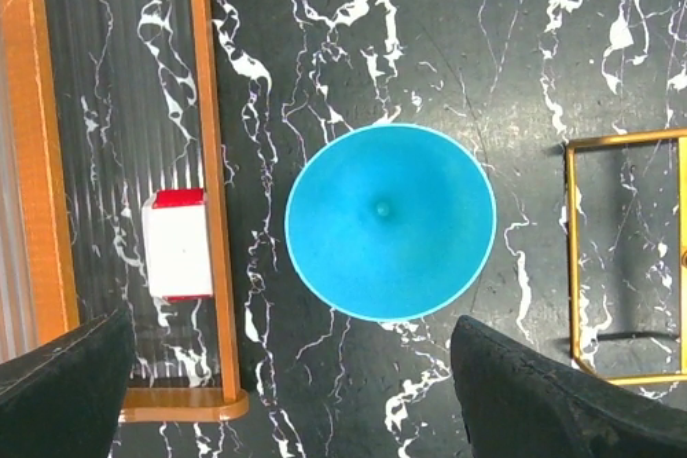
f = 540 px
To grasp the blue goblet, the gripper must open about 86 mm.
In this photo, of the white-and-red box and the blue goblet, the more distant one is the white-and-red box.
